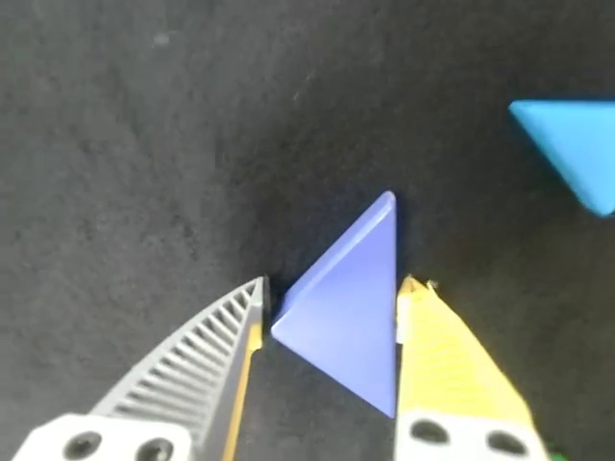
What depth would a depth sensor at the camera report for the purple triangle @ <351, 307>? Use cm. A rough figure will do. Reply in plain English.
Its depth is about 10 cm.
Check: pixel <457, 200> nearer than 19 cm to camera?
Yes.
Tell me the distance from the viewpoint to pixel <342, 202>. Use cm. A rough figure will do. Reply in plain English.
10 cm, roughly.
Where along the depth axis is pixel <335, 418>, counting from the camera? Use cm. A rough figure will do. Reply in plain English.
About 13 cm.
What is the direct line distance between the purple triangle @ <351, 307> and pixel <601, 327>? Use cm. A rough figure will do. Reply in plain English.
They're about 7 cm apart.
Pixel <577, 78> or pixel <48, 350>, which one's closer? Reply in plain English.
Pixel <577, 78> is closest.
